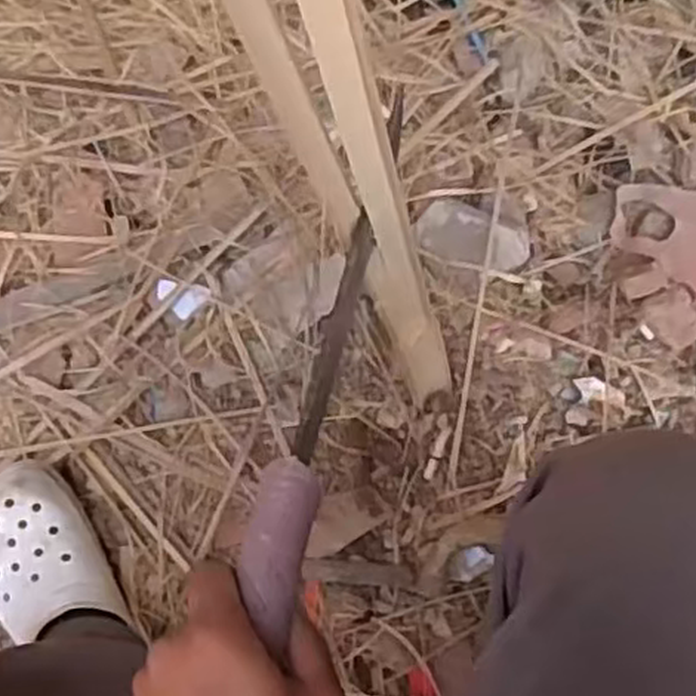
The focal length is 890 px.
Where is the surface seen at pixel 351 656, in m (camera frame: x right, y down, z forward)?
(0.002, 0.271, 0.755)

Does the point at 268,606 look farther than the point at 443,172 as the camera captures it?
No

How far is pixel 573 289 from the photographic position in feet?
2.797

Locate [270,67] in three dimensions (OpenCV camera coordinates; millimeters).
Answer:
(-34, -118, 387)

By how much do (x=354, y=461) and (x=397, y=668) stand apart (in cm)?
18.9

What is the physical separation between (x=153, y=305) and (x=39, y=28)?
0.284 m

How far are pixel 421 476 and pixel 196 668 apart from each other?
0.486 metres

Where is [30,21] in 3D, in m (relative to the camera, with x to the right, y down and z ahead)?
(-0.303, -0.305, 0.855)

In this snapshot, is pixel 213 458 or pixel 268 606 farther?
pixel 213 458

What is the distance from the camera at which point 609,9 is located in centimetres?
89.6

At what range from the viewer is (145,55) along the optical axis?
859 millimetres

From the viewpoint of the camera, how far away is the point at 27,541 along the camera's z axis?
70.7 centimetres

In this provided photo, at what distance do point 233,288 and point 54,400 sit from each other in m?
0.194

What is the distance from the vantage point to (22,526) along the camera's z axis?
708mm

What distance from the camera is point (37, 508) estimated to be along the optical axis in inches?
27.98

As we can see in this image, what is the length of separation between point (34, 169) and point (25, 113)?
0.181 ft

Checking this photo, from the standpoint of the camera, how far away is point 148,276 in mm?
820

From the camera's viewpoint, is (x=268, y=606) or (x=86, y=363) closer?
(x=268, y=606)

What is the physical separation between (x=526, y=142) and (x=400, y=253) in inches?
13.76

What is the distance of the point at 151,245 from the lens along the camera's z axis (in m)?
0.822

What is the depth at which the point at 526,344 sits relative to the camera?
83.3cm
